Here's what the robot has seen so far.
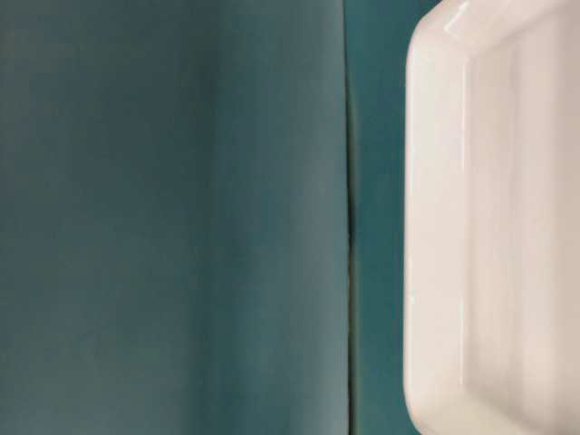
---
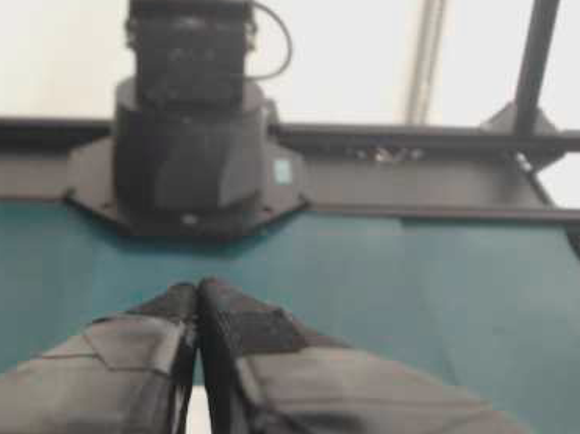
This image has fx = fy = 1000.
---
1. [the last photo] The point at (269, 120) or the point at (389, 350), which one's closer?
the point at (389, 350)
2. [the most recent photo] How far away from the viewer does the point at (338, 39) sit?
1345 millimetres
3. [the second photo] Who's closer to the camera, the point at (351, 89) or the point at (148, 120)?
the point at (148, 120)
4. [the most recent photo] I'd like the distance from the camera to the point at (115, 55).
1342 millimetres
